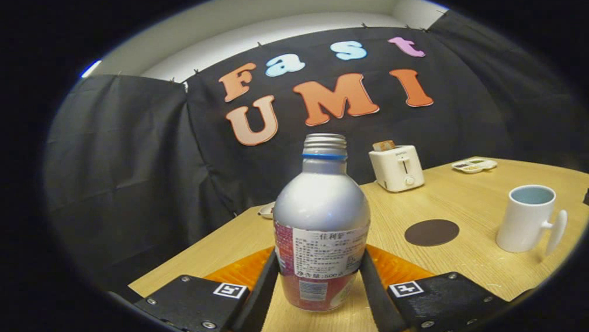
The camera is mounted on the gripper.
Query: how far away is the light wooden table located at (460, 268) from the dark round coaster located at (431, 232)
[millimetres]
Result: ~131 millimeters
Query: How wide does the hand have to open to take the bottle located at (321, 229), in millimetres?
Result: ~60 millimeters
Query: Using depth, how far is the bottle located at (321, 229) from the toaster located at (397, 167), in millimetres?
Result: ~565 millimeters
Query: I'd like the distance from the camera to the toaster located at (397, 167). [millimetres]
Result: ~590 millimeters
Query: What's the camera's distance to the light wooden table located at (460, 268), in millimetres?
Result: ~163 millimeters
